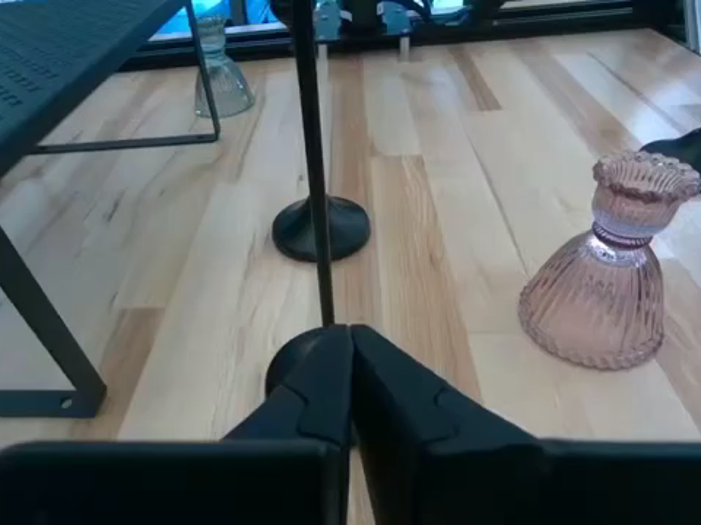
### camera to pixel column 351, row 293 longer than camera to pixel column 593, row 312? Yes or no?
Yes.

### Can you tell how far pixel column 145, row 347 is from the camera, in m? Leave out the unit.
0.269

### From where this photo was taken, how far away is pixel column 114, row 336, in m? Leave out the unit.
0.276

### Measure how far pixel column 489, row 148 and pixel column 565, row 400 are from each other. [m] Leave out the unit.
0.255

